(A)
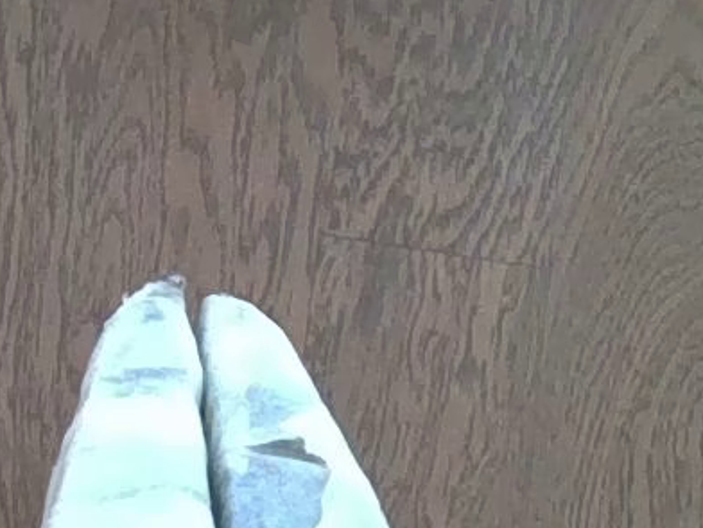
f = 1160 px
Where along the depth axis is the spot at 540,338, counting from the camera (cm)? 67.8
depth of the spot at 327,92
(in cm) 67.8
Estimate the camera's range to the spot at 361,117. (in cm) 67.9
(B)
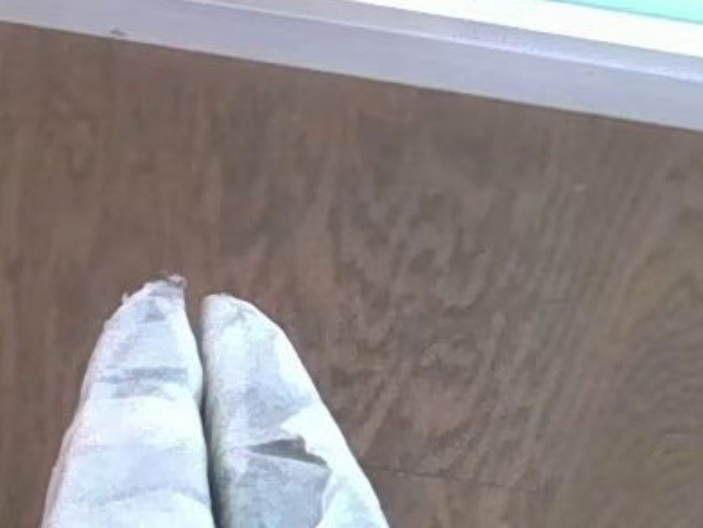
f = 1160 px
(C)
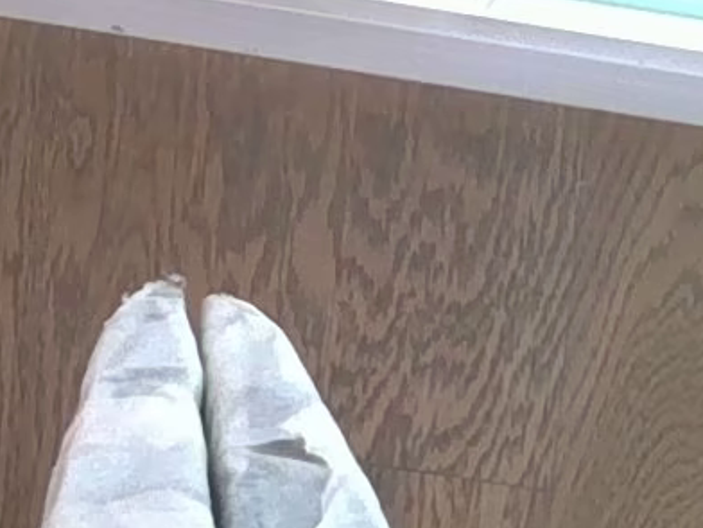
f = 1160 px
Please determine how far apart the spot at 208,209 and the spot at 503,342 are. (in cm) 17.6
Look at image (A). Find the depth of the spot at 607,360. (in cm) 68.5
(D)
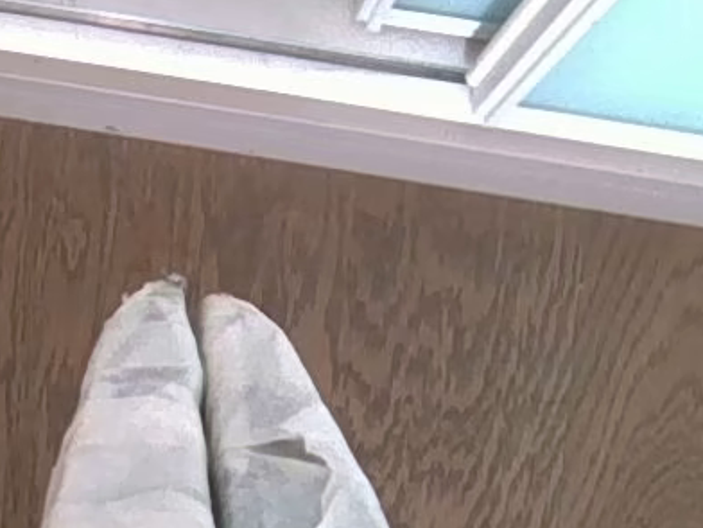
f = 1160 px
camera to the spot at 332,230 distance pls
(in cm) 65.5
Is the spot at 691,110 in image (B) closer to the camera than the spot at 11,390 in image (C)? No.
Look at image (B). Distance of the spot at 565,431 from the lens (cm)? 66.5
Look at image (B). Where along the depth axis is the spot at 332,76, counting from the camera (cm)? 67.8
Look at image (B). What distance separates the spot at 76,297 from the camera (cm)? 61.8
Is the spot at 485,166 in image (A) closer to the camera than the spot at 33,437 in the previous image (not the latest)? No.
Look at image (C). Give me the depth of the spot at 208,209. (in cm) 64.2
